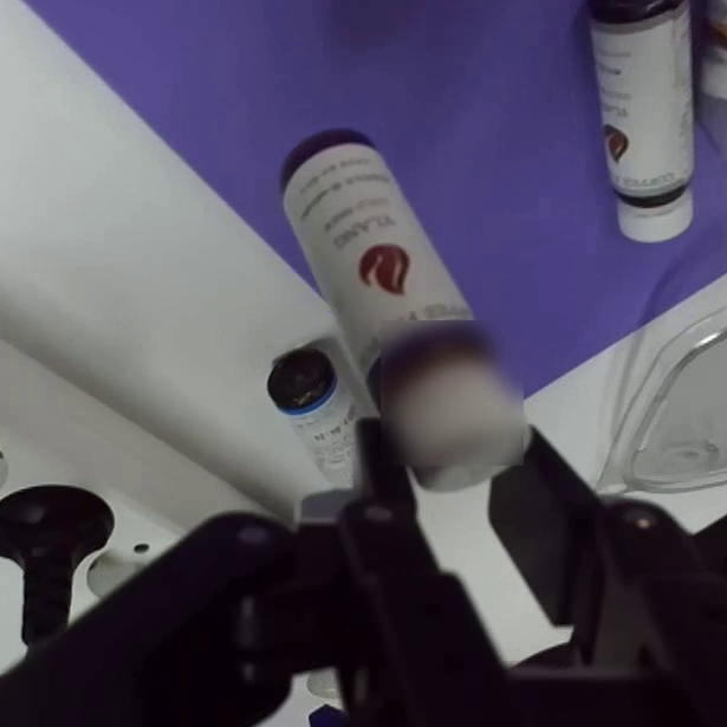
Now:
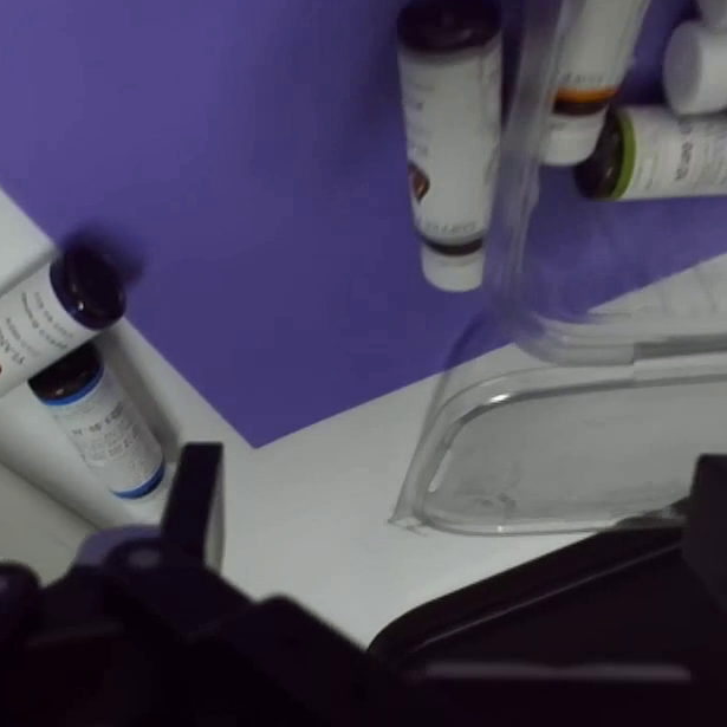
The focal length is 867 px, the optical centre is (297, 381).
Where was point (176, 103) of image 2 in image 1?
[392, 117]
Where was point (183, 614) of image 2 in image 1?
on the gripper
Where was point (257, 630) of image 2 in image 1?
on the gripper
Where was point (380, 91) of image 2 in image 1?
[569, 70]
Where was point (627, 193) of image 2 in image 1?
out of view
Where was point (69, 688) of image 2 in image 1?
on the gripper
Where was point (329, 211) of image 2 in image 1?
[527, 191]
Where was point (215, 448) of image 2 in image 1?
moved
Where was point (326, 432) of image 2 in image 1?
[529, 408]
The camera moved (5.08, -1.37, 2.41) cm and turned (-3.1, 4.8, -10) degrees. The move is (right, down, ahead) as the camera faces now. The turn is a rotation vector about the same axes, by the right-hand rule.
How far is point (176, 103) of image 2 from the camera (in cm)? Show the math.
Same point in image 1: (392, 117)
Lens distortion: small
With the camera's turn undone = (392, 117) rotated by (3.1, -4.8, 10) degrees = (369, 82)
Disparity in x = 369 - 176 = 193 px
Pixels from centre = 369 - 297 = 72 px
Depth = (focal length × move right - pixels from centre × move ahead) / disparity = (867 × 5.08 - 72 × 2.41) / 193 = (4404.36 - 173.52) / 193 = 4230.84 / 193 = 21.9 cm
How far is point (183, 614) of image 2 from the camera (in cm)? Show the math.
Same point in image 1: it moves with the camera, so can't triangulate
Estimated depth ≈ 10.3 cm
